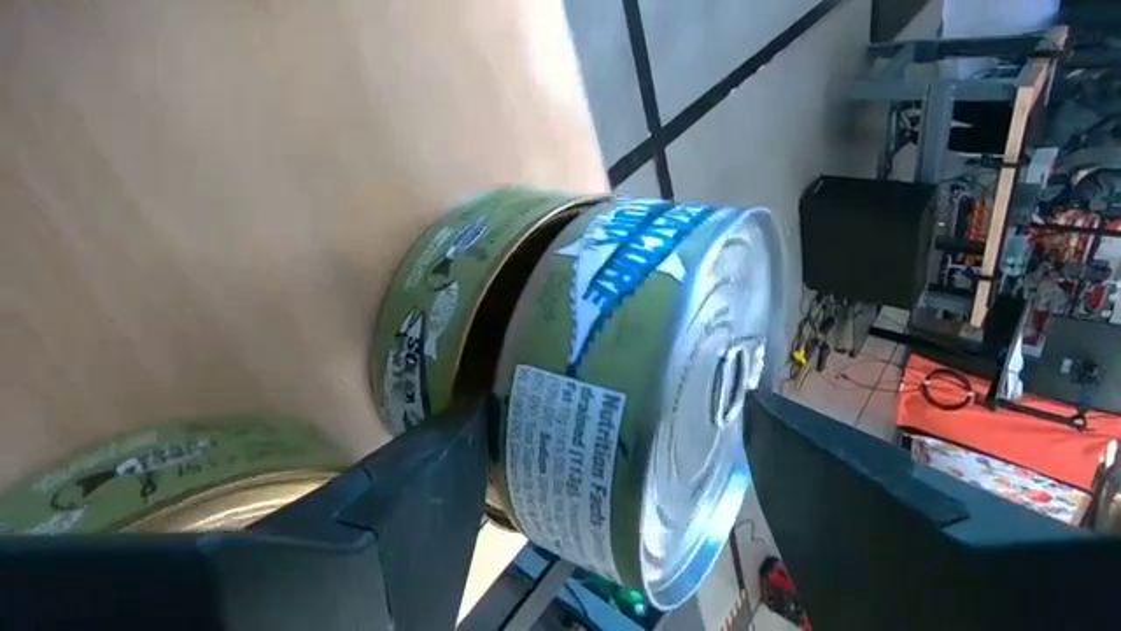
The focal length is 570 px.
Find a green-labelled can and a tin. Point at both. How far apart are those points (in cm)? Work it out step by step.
Green-labelled can: pixel (468, 262), depth ≈ 12.0 cm
Tin: pixel (643, 333), depth ≈ 9.6 cm
Offset across the image ≈ 3.7 cm
Depth offset = 12.0 - 9.6 = 2.4 cm
Total distance = √(offset across the image² + depth offset²) = √(3.7² + 2.4²) = 4.4 cm
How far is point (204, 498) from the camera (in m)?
0.086
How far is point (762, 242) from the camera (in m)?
0.121
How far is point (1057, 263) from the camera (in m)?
3.119
